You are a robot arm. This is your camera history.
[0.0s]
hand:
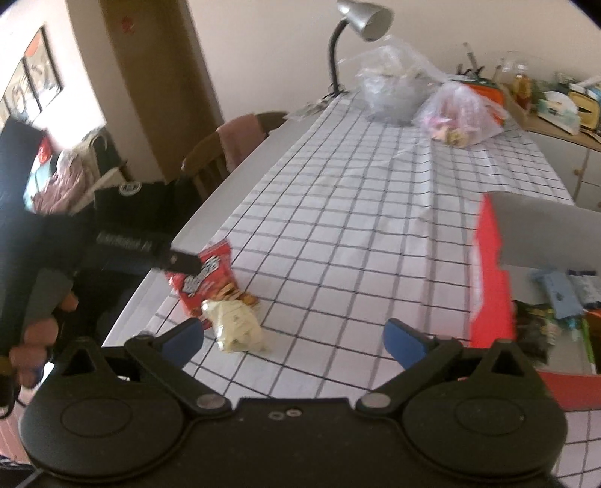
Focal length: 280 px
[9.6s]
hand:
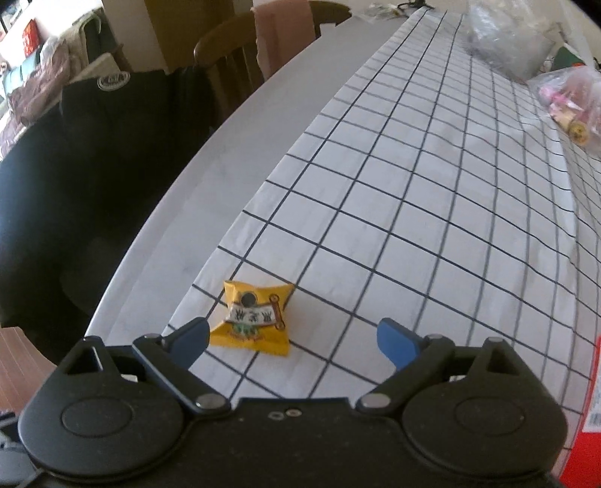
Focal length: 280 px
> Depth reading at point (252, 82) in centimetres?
~60.7 cm
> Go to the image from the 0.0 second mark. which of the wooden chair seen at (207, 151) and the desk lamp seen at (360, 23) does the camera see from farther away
The wooden chair
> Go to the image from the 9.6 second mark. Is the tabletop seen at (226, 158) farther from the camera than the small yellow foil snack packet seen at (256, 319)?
Yep
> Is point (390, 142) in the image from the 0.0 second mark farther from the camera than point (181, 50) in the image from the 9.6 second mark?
Nope
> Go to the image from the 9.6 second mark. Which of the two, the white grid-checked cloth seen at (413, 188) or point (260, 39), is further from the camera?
Point (260, 39)
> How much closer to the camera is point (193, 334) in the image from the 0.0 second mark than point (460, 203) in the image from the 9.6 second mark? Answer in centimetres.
11.8 cm
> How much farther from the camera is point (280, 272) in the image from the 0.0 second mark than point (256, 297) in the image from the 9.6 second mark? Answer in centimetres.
20.3 cm
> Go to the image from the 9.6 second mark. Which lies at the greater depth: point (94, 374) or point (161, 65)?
Point (161, 65)
